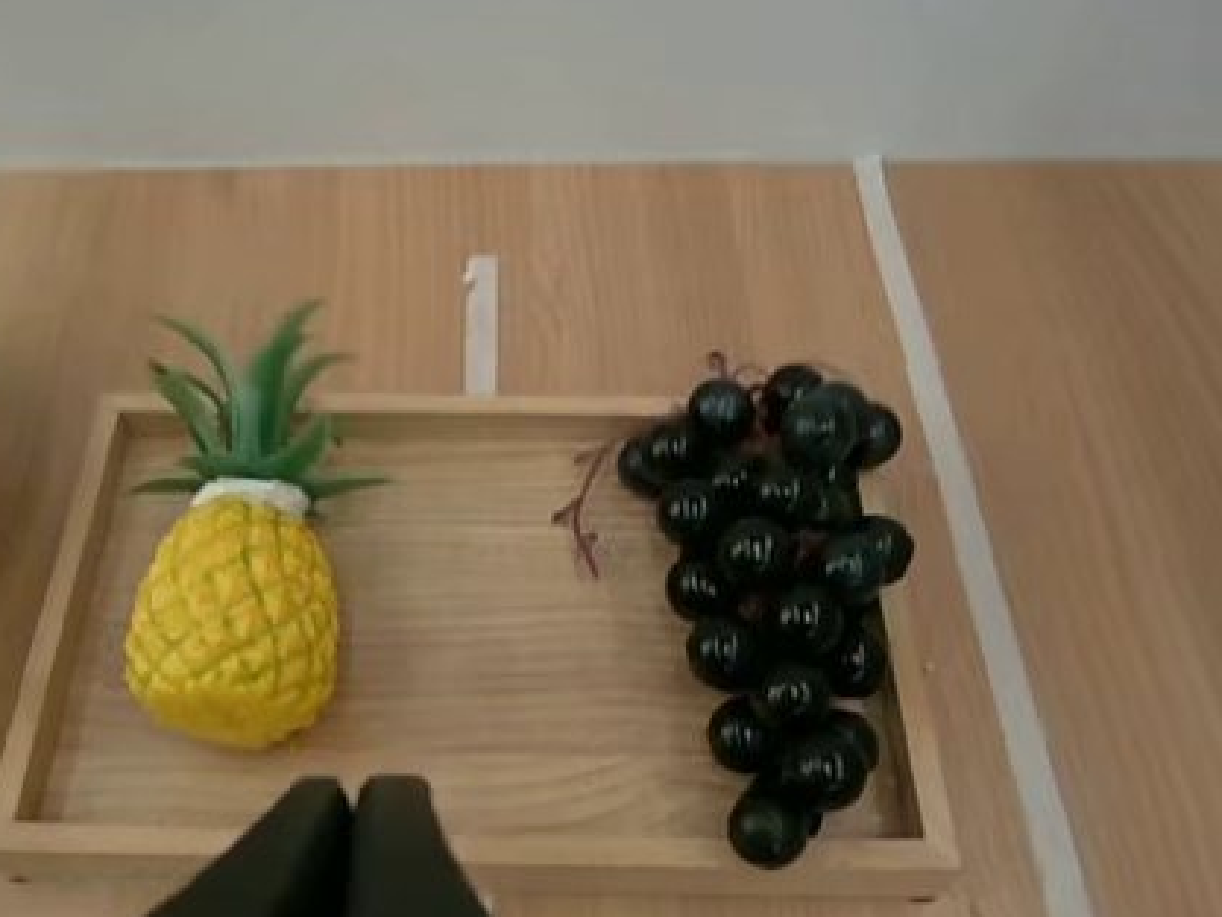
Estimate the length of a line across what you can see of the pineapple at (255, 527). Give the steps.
Actual size ≈ 12.3 cm
Opposite edges: (235, 745), (275, 328)
Apparent size = √((275 − 235)² + (745 − 328)²) = 419 px
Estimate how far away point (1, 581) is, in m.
0.38
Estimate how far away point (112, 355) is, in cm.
43.4
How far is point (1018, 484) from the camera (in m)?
0.39
